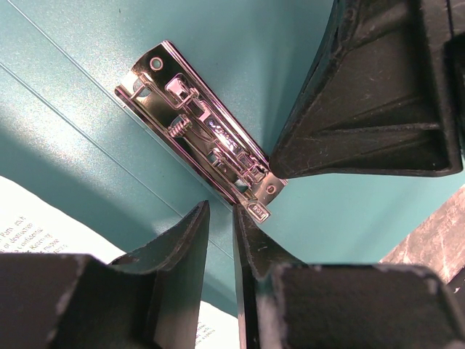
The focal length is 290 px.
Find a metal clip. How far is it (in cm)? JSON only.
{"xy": [162, 89], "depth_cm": 13.0}
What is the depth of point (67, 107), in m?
0.123
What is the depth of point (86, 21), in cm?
11.4
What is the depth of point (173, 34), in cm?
12.4
